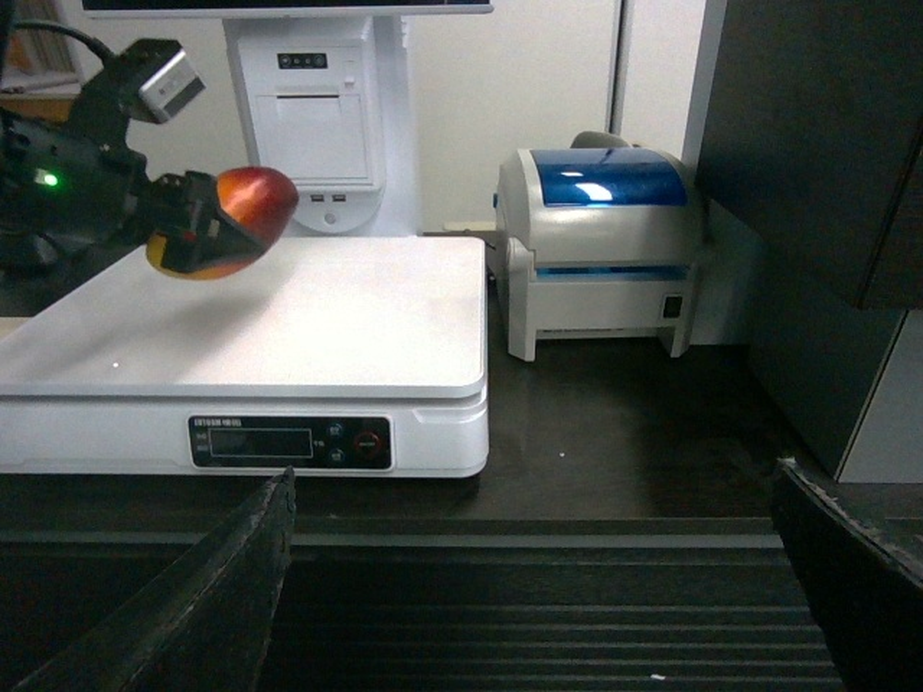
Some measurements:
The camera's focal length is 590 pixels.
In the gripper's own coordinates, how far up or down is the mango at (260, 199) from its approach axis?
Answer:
For the arm to point straight at the mango at (260, 199), its up/down shift in the gripper's own frame is 3.5 centimetres down.
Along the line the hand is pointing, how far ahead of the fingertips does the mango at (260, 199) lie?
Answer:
The along-axis distance from the fingertips to the mango at (260, 199) works out to 31.4 centimetres.
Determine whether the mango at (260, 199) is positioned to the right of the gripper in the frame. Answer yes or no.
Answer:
no
